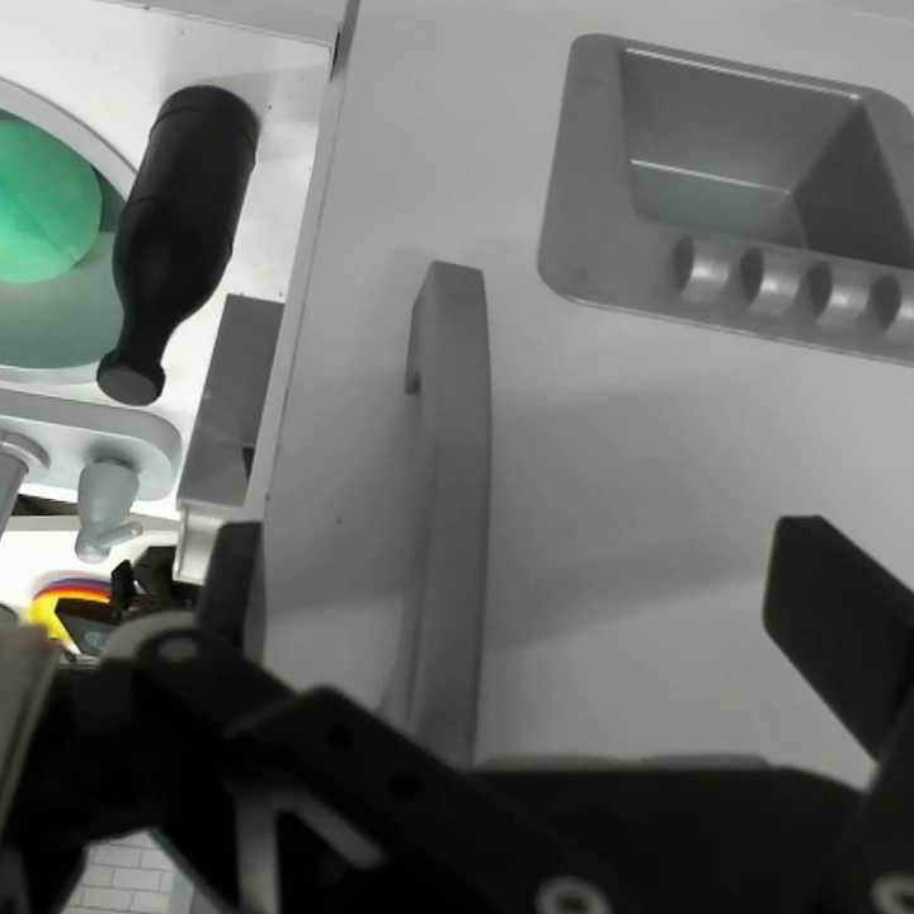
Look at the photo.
If x runs from the photo's left edge rightward, is the black bottle at 182,211's x minus the grey handle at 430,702's x negative? -> yes
Which way, right or left, should the view swing so the shot moves off the black bottle at 182,211 and onto the grey handle? -> right
If this were one lens of a stereo pair, which would show the larger disparity between left and right images: the black bottle at 182,211 or the grey handle? -> the grey handle
Which side of the photo, top or bottom, should a crop start from so that the grey handle disappears before the black bottle at 182,211? -> bottom
